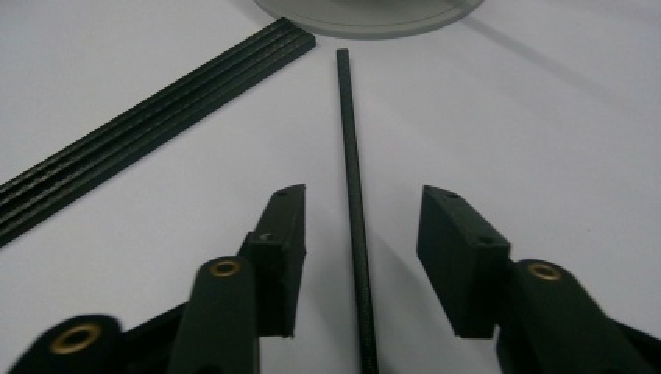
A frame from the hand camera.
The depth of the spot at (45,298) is 116 mm.
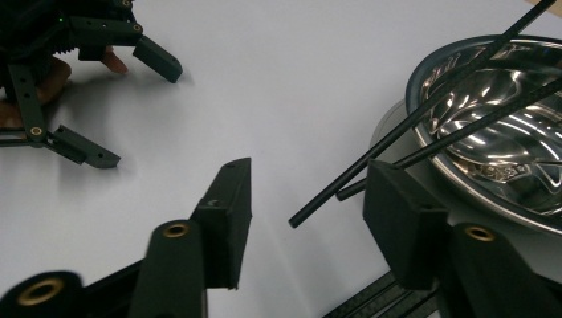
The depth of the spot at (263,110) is 234 mm.
